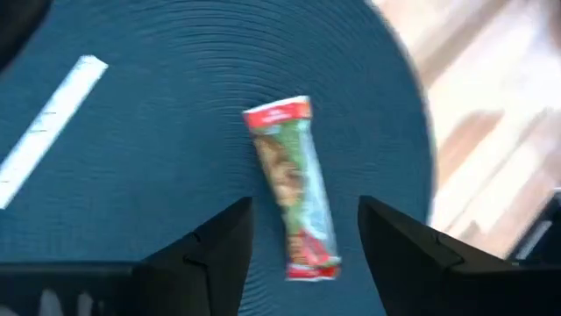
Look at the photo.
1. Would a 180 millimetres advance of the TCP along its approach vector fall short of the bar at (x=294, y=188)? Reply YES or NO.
NO
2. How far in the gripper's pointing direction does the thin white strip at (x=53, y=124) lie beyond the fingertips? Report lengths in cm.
~5.6 centimetres
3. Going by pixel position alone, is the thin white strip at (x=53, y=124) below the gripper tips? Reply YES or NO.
NO
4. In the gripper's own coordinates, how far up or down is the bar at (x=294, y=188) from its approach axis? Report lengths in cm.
down: 2.7 centimetres
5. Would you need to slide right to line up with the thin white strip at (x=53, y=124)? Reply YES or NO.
NO
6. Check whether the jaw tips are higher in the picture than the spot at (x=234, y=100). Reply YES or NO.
NO
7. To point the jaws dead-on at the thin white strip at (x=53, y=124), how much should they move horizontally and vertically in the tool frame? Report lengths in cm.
left: 13.8 centimetres, then up: 2.1 centimetres
